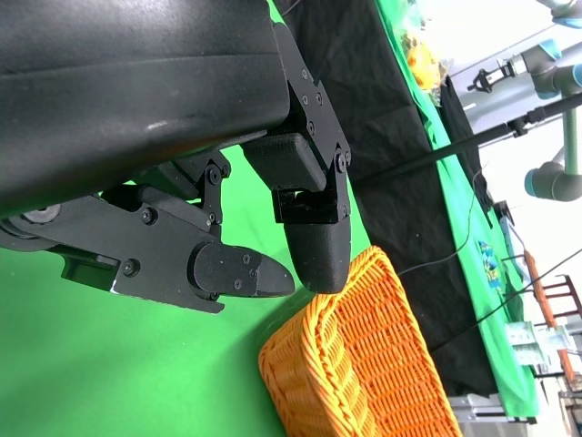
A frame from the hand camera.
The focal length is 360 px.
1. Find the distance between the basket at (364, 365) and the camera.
39.9 cm.
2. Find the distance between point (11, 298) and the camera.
18.4 cm.
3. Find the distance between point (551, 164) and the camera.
128.8 cm.
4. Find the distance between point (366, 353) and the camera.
39.8 cm.
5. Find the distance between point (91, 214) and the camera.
7.4 cm.
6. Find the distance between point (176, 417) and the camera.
23.2 cm.
